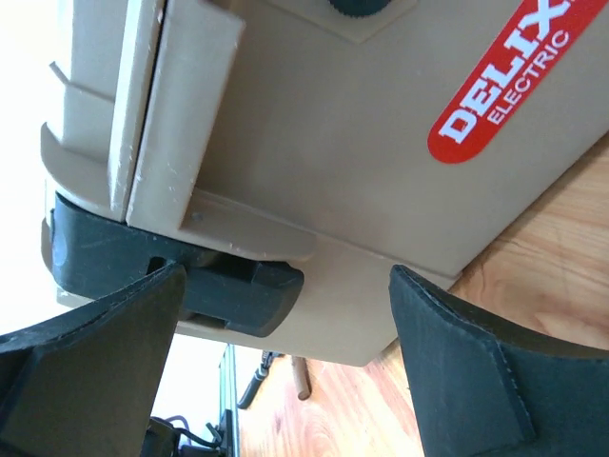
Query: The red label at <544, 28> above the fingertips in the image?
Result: Yes.
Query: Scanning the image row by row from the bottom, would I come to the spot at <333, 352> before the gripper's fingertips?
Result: Yes.
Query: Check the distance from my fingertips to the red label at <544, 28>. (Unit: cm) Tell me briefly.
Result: The red label at <544, 28> is located 12.9 centimetres from the end effector's fingertips.
